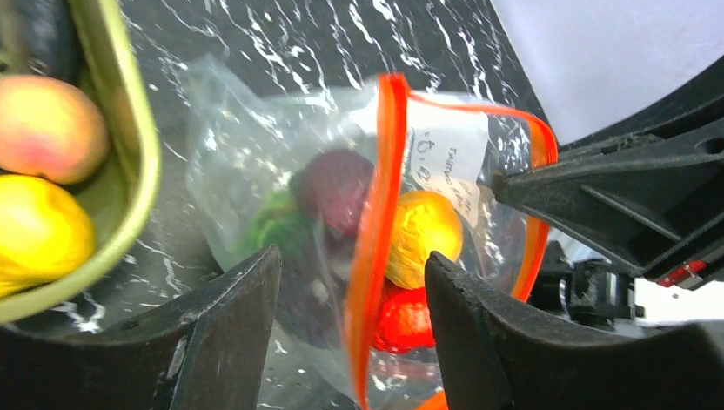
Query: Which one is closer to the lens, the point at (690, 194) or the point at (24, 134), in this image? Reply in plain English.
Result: Of the point at (690, 194) and the point at (24, 134), the lower depth value goes to the point at (690, 194).
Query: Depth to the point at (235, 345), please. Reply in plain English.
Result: From the look of it, the point at (235, 345) is 3.9 inches from the camera.
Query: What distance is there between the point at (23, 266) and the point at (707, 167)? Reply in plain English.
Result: The estimated distance from the point at (707, 167) to the point at (23, 266) is 14.3 inches.
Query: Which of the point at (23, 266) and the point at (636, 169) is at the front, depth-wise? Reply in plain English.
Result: Comparing how far the point at (23, 266) and the point at (636, 169) are from the camera, the nearer is the point at (636, 169).
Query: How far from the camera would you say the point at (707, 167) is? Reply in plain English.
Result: The z-distance from the camera to the point at (707, 167) is 6.1 inches.
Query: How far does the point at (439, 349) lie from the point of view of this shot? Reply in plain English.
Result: The camera's distance to the point at (439, 349) comes out to 4.8 inches.
